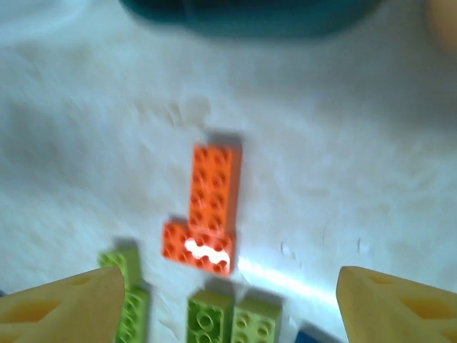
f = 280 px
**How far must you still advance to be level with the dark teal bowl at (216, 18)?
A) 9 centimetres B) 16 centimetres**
A) 9 centimetres

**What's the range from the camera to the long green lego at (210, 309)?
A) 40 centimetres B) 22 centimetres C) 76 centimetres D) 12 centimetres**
B) 22 centimetres

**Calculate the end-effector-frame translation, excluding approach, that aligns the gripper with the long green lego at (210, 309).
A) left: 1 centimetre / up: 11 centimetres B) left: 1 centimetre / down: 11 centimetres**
B) left: 1 centimetre / down: 11 centimetres

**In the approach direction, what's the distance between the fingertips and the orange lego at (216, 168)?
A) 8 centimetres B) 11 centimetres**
B) 11 centimetres

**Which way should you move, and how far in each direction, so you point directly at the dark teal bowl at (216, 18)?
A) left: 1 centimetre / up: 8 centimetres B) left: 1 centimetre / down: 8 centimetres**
A) left: 1 centimetre / up: 8 centimetres

